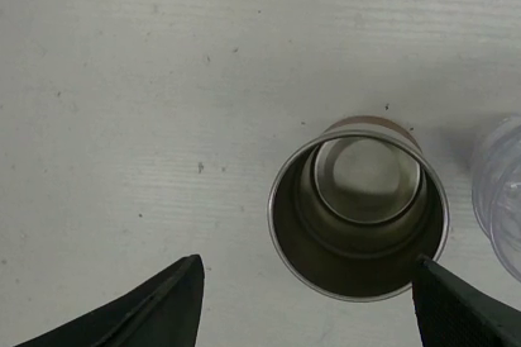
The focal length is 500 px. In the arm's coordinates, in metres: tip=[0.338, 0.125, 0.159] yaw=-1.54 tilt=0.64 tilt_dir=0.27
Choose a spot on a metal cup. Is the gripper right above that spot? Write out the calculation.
Metal cup: at (358, 204)
Where the gripper would land: (351, 153)
Offset right in the image ~ 0.004 m
Offset up in the image ~ -0.031 m
Image right, in the arm's axes = (cos(yaw), sin(yaw)) = (cos(-1.54), sin(-1.54)) = (0.031, -1.000)
Image up, in the arm's axes = (-sin(yaw), cos(yaw)) = (1.000, 0.031)
Move = offset right * image right + offset up * image up = 0.004 * (0.031, -1.000) + (-0.031) * (1.000, 0.031) = (-0.031, -0.005) m
Target = tip + move = (0.338, 0.125) + (-0.031, -0.005) = (0.307, 0.120) m
Length of the move = sqrt((-0.031)**2 + (-0.005)**2) = 0.031 m
Lined up (within 0.02 m)? 0.031 >= 0.02, so no
